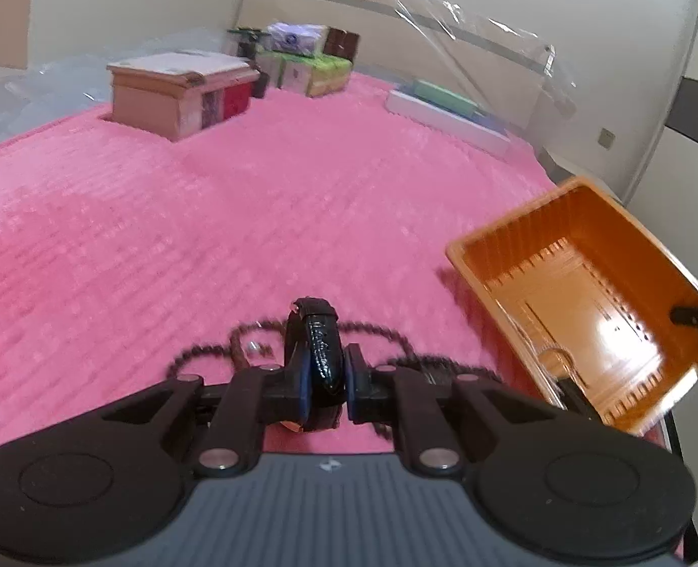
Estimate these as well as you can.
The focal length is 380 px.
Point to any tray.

(x=530, y=237)

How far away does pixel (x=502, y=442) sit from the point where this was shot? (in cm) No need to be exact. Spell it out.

Six centimetres.

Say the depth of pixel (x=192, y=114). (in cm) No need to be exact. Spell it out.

Forty-nine centimetres.

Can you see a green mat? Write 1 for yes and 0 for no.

0

